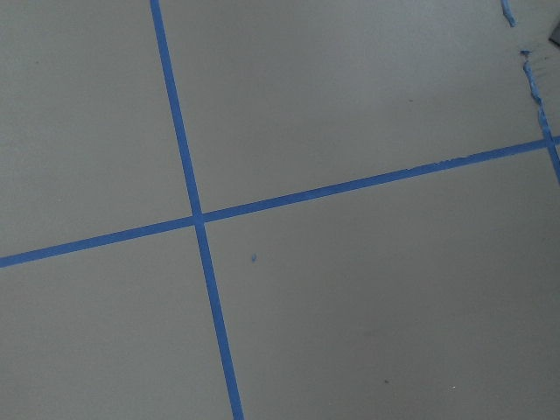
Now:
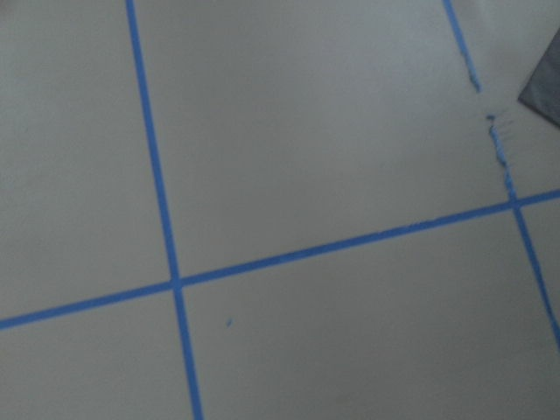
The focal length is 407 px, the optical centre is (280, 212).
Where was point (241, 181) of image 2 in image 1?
[265, 115]
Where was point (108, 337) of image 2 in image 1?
[128, 272]
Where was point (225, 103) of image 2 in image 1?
[247, 34]
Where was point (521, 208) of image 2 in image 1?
[556, 146]
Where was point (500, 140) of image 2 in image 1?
[535, 76]
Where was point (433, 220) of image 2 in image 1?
[465, 157]
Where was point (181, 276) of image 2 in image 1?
[203, 212]
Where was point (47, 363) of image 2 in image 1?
[66, 298]
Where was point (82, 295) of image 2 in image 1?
[101, 230]
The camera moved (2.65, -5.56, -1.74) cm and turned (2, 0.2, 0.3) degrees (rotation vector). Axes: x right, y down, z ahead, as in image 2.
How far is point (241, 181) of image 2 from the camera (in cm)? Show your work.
Same point in image 1: (265, 115)
Lens distortion: small
Without the rotation = (265, 115) rotated by (-2, -0.2, -0.3) degrees = (263, 130)
Shift in y = 130 - 181 = -51 px
Pixels from centre = 130 - 212 = -82 px
Depth = (focal length * move down - pixels from centre * move ahead) / shift = (407 * (-5.56) - (-82) * (-1.74)) / (-51) = (-2262.92 - 142.68) / (-51) = -2405.6 / (-51) = 47.2 cm
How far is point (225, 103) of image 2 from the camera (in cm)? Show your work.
Same point in image 1: (247, 34)
Lens distortion: small
Without the rotation = (247, 34) rotated by (-2, -0.2, -0.3) degrees = (245, 51)
Shift in y = 51 - 103 = -52 px
Pixels from centre = 51 - 212 = -161 px
Depth = (focal length * move down - pixels from centre * move ahead) / shift = (407 * (-5.56) - (-161) * (-1.74)) / (-52) = (-2262.92 - 280.14) / (-52) = -2543.06 / (-52) = 48.9 cm
